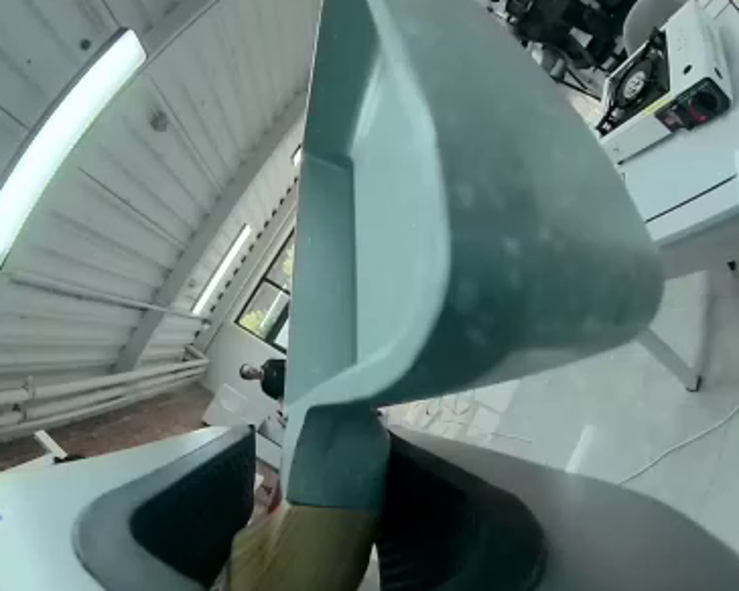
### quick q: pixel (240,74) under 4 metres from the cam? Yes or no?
Yes.

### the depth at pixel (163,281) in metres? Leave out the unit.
2.72

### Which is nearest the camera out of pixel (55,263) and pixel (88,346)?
pixel (55,263)

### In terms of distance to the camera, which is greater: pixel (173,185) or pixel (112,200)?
pixel (173,185)

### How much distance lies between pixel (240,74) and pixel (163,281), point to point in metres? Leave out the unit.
2.19

